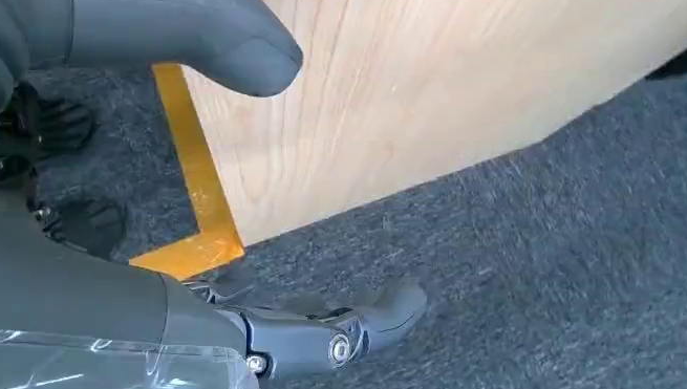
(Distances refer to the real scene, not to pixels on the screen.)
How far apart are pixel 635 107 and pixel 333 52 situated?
76.7 cm

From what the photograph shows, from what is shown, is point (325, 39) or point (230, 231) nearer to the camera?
point (325, 39)

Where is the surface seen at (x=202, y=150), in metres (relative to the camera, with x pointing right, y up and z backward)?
(-0.230, 0.072, -0.725)

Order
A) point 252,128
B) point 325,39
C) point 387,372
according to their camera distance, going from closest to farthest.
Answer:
point 325,39 < point 252,128 < point 387,372

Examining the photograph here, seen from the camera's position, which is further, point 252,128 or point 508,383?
point 508,383

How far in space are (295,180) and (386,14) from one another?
9.73 inches

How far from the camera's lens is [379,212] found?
72.9 centimetres

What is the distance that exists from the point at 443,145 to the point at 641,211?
0.435 meters

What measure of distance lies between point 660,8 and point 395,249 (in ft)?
1.453

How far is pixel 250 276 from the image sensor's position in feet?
2.230

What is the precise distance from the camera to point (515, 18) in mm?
301

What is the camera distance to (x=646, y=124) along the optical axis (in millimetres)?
815

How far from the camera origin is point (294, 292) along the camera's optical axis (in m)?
0.683

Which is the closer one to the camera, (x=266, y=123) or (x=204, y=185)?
(x=266, y=123)

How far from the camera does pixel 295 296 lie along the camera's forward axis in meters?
0.681

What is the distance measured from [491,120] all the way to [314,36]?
0.349 m

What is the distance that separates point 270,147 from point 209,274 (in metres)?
0.390

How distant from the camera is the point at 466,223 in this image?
0.742 metres

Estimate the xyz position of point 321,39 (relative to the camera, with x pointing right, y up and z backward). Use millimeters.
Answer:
(-12, 81, -235)

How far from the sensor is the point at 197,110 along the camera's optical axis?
25.3 cm

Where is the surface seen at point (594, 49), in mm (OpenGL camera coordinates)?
(226, 131, -424)

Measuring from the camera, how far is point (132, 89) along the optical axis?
73.3 cm

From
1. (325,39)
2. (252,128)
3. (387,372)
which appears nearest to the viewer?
(325,39)
